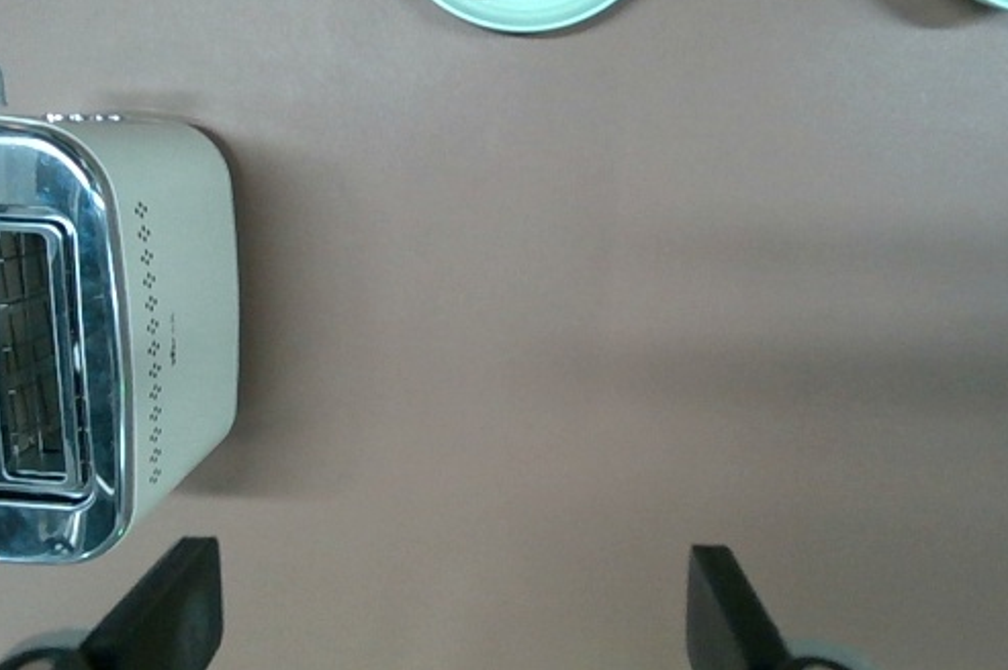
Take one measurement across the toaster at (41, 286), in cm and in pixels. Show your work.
Physical size ≈ 25.8 cm
Opposite edges: (41, 115), (41, 562)
Apparent size = 562 - 115 = 447 px
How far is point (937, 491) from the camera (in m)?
0.593
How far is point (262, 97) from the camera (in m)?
0.562
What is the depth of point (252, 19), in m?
0.551
